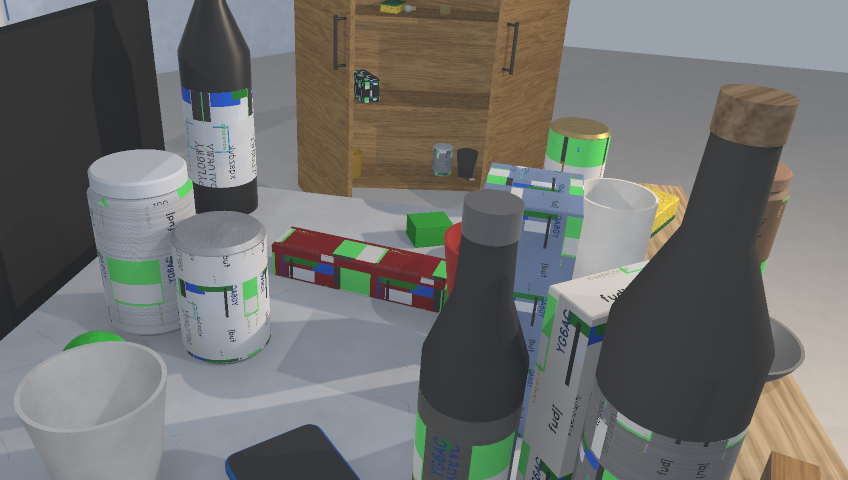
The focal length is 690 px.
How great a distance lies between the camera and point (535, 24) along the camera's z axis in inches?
83.16

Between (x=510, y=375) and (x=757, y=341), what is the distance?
0.120m

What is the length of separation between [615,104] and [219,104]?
128.24 inches

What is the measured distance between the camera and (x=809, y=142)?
10.952ft

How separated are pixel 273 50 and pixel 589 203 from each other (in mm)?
3804

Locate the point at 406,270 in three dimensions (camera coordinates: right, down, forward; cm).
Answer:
(-1.7, 2.9, 66.1)

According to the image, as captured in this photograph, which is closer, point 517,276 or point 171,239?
point 517,276

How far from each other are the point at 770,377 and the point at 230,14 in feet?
2.043

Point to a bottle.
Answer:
(475, 353)

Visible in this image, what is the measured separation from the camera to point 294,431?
504 millimetres

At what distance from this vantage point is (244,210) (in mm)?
817

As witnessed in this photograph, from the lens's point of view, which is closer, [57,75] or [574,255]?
[574,255]

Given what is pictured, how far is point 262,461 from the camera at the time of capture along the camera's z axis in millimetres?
477

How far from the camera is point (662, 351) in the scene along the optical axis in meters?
0.306

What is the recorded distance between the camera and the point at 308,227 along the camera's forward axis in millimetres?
804

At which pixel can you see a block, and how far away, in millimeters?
[427,228], 769 millimeters

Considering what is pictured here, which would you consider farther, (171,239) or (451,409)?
(171,239)

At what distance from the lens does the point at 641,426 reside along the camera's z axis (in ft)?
1.060

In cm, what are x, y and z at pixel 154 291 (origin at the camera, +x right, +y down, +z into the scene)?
(-22.5, 4.3, 57.9)
